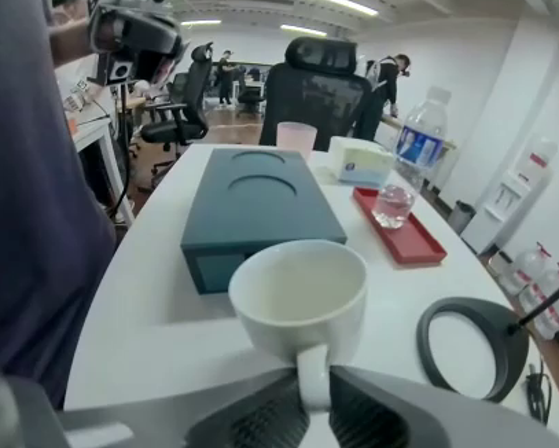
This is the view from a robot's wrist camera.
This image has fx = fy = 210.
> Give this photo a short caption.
Gripper holding a white mug
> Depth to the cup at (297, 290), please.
The camera is 5.5 inches from the cup at (297, 290).
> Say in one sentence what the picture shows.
A gripper holds a white mug by its handle over a white table with a dark teal box, a pale pink cup, a tissue box and a water bottle on a red tray.
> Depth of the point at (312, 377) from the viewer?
Maybe 3.3 inches.
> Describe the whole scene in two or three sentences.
A white table in a bright indoor workspace holds a dark teal box, a pale pink cup, a tissue box, a red tray with a clear water bottle, and a dark grey ring-shaped object. In the foreground, a dark gripper holds a white mug. Behind the table are black office chairs and people, and large water bottles stand on the floor at the right.
